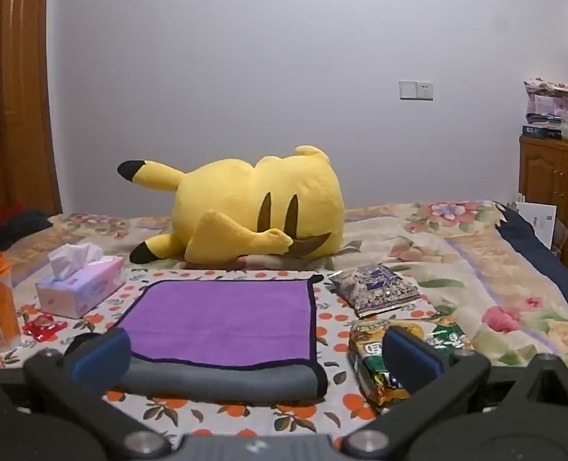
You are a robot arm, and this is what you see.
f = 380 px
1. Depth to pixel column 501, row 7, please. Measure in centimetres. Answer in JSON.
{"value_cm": 152.4}
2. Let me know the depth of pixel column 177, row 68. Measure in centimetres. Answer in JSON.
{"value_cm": 177.2}
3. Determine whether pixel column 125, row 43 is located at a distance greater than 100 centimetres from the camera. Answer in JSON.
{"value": true}
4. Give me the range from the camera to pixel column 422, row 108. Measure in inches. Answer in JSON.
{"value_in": 68.3}
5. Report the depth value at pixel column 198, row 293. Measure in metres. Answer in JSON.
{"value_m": 0.637}
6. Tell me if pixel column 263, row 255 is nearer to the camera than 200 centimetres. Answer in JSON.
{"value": true}
